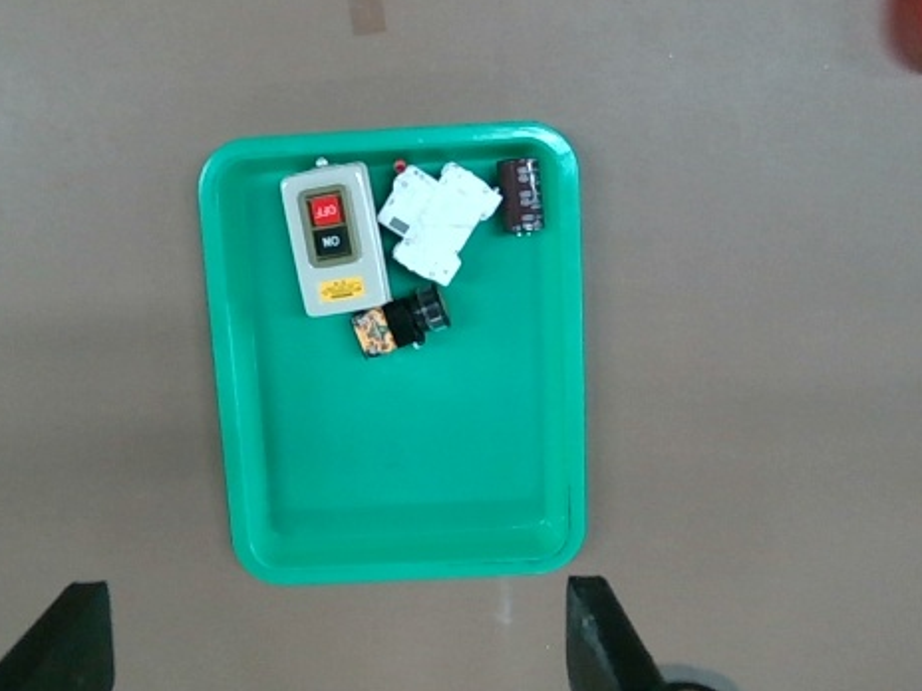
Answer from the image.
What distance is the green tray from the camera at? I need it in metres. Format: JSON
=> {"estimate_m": 0.593}
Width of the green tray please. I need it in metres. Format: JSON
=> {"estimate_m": 0.262}
